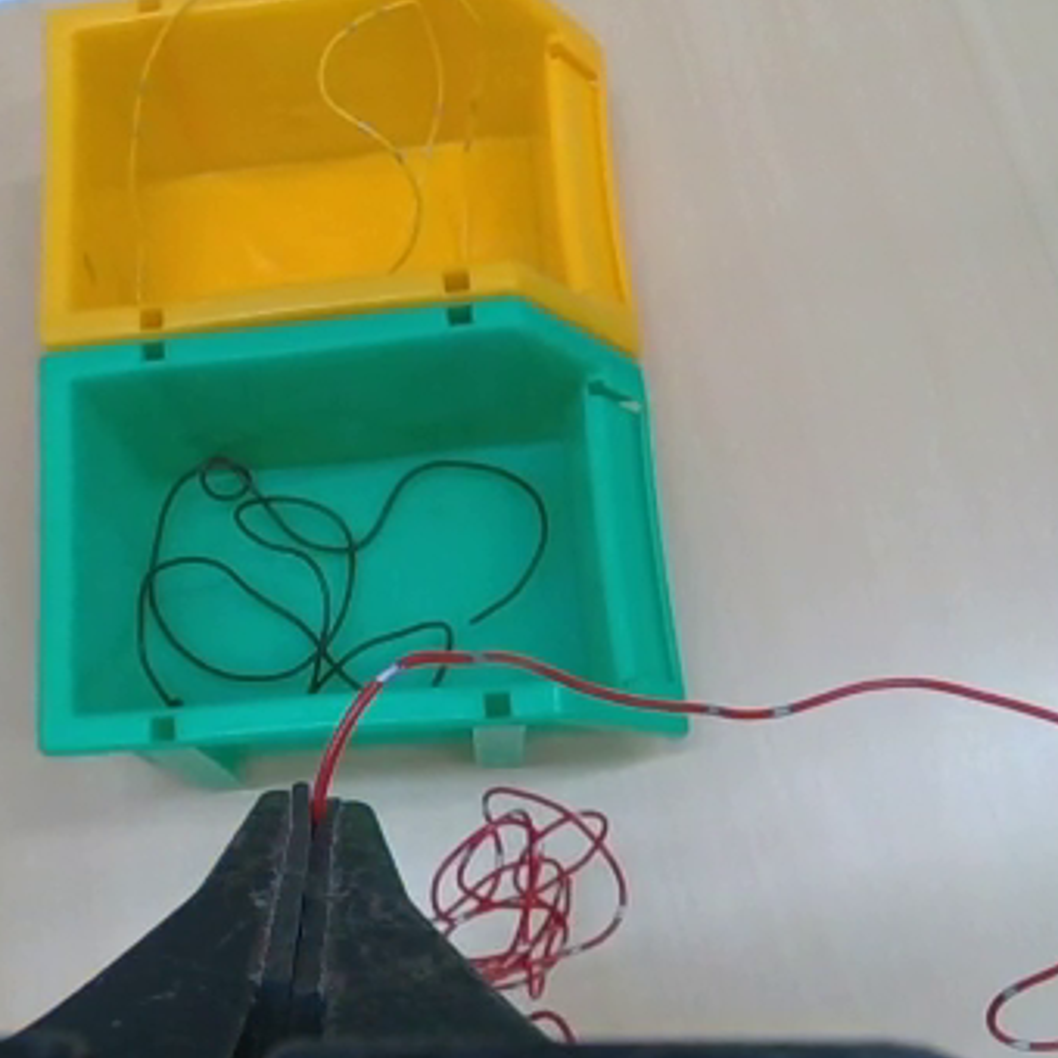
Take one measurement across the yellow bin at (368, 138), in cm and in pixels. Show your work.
Physical span ≈ 17.9 cm
Opposite edges: (46, 145), (606, 151)
Span in the image = √((606 − 46)² + (151 − 145)²) = 560 px
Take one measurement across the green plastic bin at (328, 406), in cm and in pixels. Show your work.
Physical span ≈ 18.2 cm
Opposite edges: (40, 579), (655, 504)
Span in the image = √((655 − 40)² + (579 − 504)²) = 620 px
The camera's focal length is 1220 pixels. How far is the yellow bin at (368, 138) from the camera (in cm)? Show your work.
Depth = focal length × physical span ÷ span in the image = 1220 × 17.9 ÷ 560 = 39.0 cm
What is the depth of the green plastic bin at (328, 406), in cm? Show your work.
Depth = focal length × physical span ÷ span in the image = 1220 × 18.2 ÷ 620 = 35.8 cm
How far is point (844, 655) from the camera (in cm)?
38.5
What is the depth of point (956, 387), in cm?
40.0
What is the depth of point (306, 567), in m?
0.407
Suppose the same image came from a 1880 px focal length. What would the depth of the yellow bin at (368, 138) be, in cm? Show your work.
Depth = focal length × physical span ÷ span in the image = 1880 × 17.9 ÷ 560 = 60.1 cm
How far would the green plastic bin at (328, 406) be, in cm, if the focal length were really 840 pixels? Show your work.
Depth = focal length × physical span ÷ span in the image = 840 × 18.2 ÷ 620 = 24.7 cm
